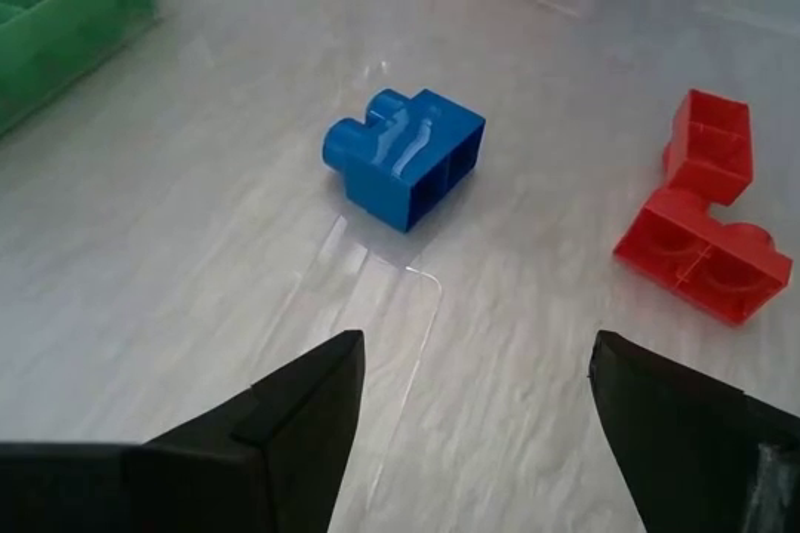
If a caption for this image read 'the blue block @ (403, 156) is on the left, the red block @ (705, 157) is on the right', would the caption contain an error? no
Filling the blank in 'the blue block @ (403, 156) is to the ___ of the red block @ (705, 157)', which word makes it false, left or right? right
